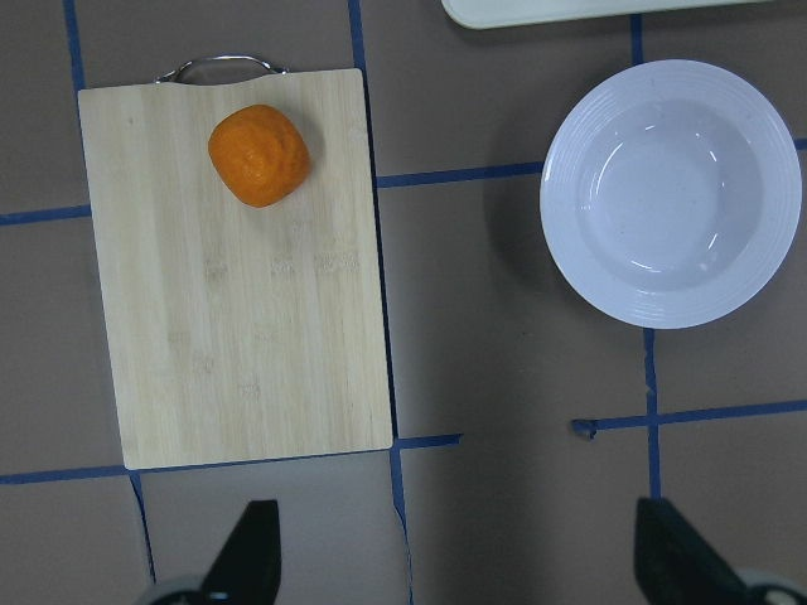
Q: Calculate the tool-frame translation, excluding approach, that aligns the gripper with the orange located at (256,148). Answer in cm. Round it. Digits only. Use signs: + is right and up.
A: -12, 14
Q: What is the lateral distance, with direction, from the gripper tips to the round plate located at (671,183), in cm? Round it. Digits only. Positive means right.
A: 22
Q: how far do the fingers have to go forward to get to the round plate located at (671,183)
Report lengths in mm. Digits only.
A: 371
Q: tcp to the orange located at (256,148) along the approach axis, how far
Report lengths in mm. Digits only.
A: 283
